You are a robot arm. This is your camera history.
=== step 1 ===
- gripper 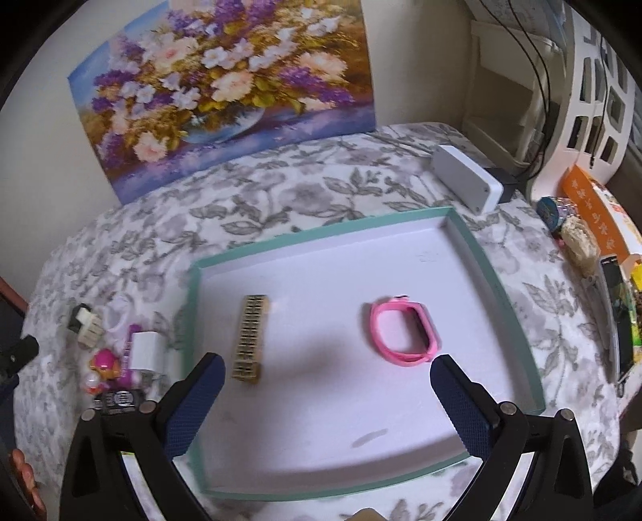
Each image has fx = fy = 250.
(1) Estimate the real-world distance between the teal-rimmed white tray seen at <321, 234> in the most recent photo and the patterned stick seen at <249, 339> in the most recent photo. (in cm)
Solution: Close to 12.4 cm.
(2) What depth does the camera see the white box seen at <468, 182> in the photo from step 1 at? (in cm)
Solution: About 26.1 cm.
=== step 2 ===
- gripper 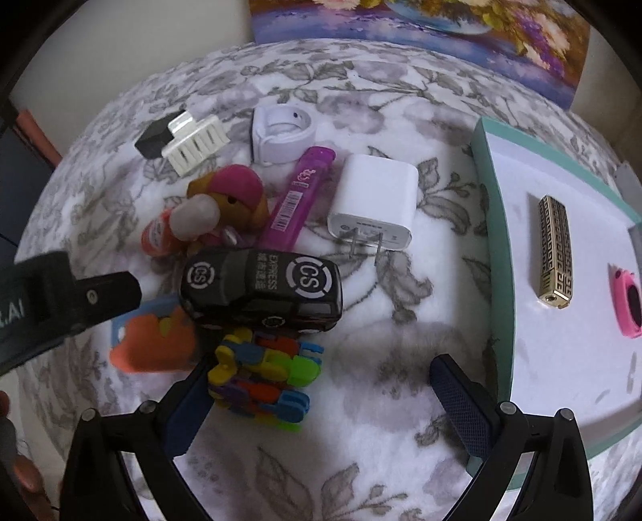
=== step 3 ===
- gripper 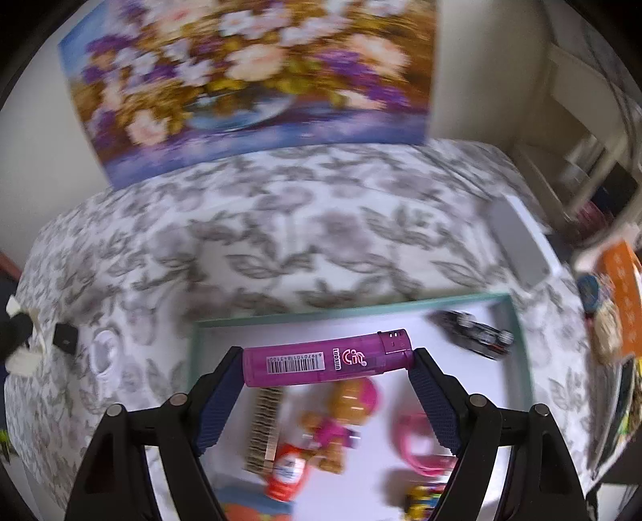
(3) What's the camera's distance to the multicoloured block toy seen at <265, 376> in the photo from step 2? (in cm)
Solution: Looks like 9.0 cm.
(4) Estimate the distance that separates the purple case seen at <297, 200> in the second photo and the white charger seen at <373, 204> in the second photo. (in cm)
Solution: ~4.5 cm
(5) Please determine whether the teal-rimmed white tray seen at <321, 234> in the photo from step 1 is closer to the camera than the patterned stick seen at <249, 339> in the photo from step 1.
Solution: No
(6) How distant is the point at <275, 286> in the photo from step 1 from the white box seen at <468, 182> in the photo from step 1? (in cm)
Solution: It comes to 27.0 cm.
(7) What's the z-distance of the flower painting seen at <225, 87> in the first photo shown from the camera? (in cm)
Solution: I'd estimate 30.0 cm.
